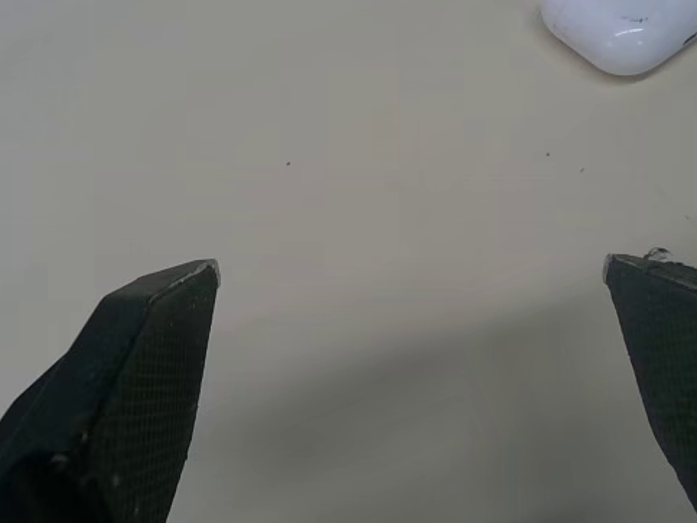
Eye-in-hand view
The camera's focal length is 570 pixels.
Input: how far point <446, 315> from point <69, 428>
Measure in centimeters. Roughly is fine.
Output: The distance is about 9 cm.
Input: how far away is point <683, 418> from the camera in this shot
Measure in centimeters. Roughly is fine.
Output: Point <683, 418> sits about 8 cm away.
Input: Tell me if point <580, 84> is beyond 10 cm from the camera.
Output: Yes
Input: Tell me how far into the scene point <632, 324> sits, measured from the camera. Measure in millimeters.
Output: 89 mm from the camera.
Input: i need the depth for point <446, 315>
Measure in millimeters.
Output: I'd estimate 135 mm.
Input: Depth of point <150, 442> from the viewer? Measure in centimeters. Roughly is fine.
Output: 7 cm, roughly.
